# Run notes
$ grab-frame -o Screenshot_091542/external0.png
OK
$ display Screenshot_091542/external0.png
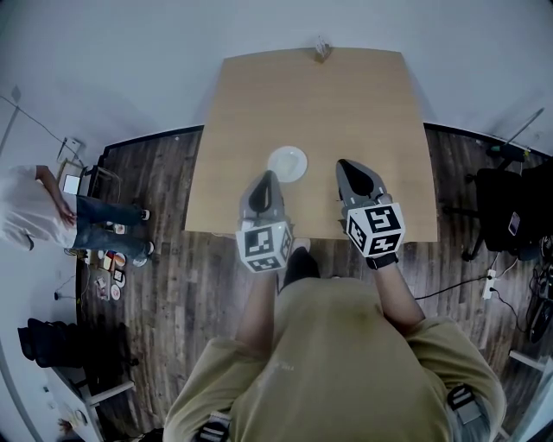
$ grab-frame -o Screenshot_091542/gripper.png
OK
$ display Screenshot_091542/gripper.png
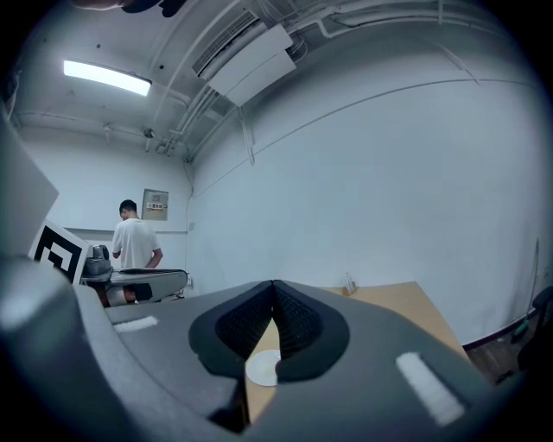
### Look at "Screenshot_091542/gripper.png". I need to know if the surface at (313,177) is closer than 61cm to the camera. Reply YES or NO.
NO

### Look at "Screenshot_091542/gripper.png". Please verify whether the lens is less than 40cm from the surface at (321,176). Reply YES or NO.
NO

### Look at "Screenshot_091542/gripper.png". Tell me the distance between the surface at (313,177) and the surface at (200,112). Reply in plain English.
It comes to 185.0cm.

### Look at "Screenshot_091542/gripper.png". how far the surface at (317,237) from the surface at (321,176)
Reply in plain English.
Around 44.6cm, point to point.

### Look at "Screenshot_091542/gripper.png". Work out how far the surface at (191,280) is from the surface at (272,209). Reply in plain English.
Straight line: 211.6cm.

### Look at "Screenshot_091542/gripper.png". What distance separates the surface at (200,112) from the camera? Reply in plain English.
Around 139.4cm.

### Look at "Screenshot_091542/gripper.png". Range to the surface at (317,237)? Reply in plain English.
It's roughly 89.9cm from the lens.

